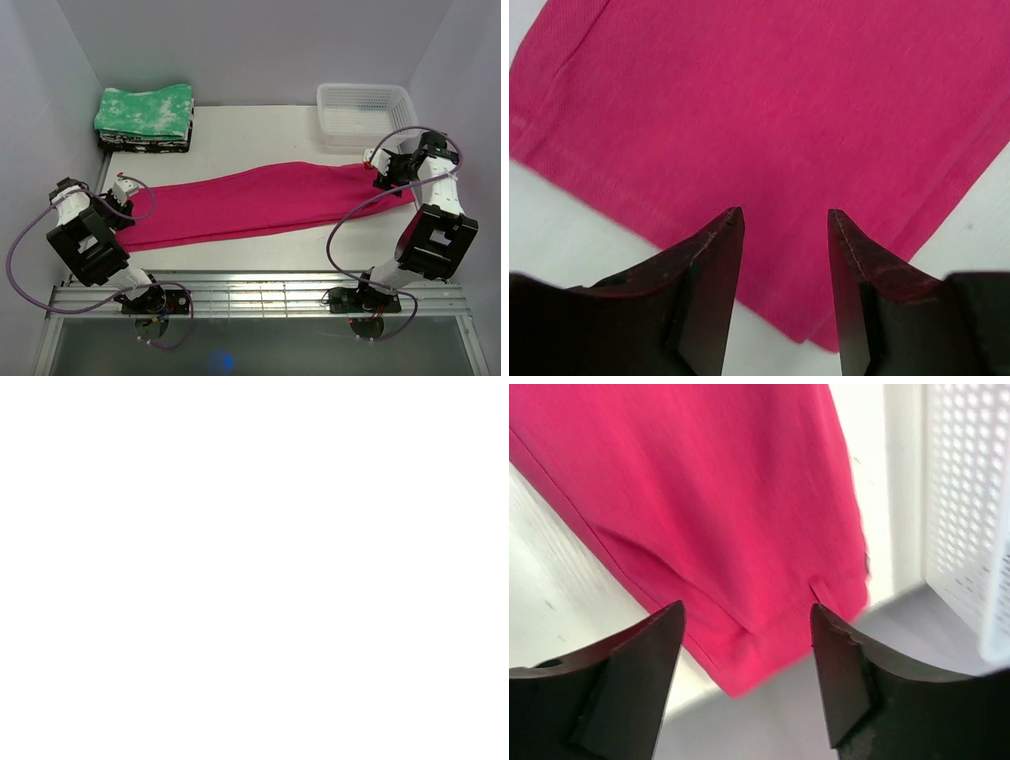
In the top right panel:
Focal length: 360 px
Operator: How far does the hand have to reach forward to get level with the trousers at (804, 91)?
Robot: ~2.9 in
